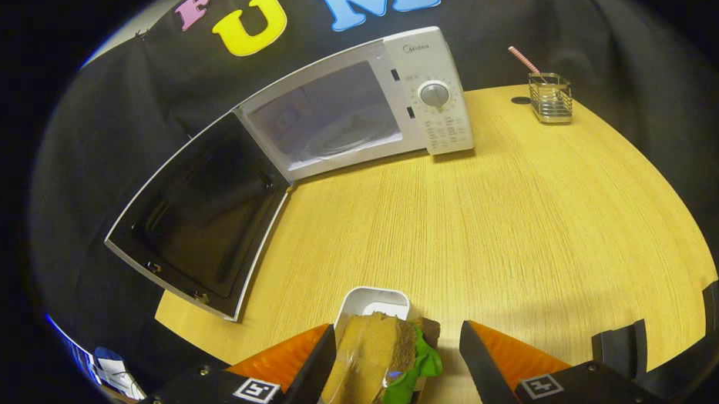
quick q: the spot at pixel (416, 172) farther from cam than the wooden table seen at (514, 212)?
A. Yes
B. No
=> A
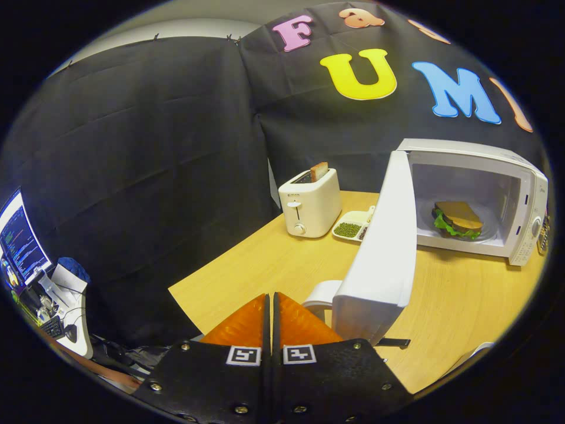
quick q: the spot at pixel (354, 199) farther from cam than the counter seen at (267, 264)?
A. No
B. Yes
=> B
